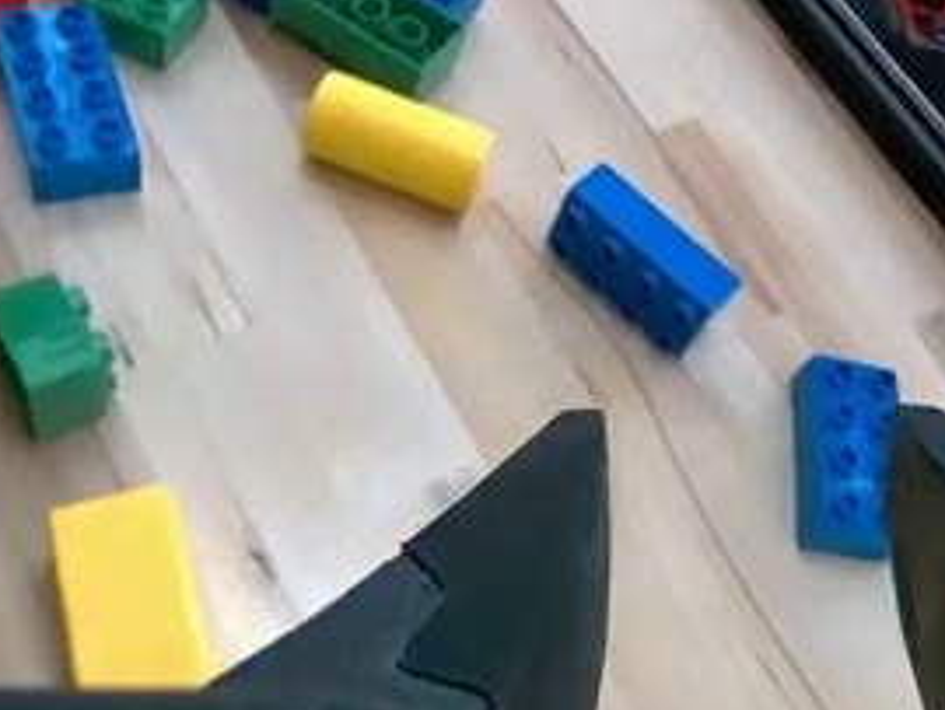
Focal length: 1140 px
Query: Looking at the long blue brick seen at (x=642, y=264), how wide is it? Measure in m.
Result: 0.035m.
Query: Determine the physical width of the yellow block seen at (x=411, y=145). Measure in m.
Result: 0.030m.
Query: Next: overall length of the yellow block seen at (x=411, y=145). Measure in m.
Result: 0.061m.
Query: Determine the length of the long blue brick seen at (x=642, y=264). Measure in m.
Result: 0.061m.
